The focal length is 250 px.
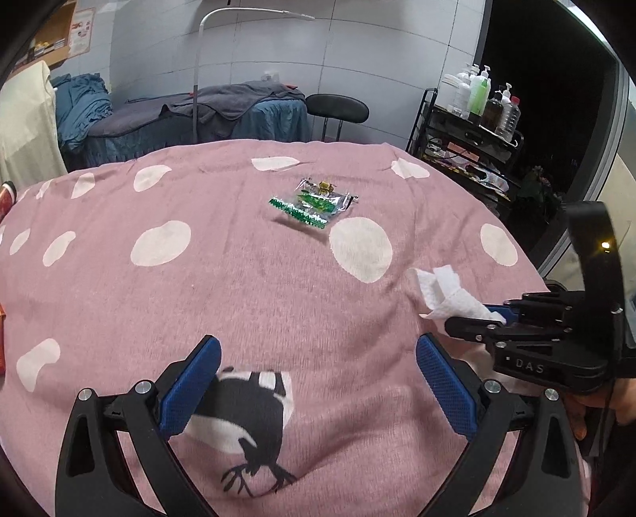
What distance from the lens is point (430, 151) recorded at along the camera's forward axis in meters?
0.59

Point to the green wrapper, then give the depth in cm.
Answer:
[312, 205], 23.0 cm

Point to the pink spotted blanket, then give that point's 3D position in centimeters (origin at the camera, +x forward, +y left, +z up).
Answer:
(239, 286), at (16.6, 5.6, -1.5)

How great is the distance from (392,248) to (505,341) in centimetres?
14.0

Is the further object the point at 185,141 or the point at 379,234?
the point at 185,141

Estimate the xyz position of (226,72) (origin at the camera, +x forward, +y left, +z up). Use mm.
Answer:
(1114, 588, 1238)

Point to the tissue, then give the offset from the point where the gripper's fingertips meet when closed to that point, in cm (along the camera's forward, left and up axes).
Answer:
(449, 294), offset (3.0, -9.6, 1.4)

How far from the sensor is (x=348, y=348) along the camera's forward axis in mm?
150

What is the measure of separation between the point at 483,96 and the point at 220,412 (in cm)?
102.5

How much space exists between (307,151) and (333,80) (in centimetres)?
103.8

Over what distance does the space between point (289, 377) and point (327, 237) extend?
13.0cm

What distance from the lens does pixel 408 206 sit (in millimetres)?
258

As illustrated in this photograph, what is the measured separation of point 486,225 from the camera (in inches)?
10.11

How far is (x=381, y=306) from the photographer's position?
198 mm

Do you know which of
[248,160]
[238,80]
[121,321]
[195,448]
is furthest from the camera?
[238,80]

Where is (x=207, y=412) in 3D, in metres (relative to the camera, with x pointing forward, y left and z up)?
(0.088, 0.050, -0.067)

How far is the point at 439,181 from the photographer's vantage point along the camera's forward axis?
310mm

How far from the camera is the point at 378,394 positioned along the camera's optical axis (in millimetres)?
112

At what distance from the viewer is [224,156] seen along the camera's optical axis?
0.31 metres
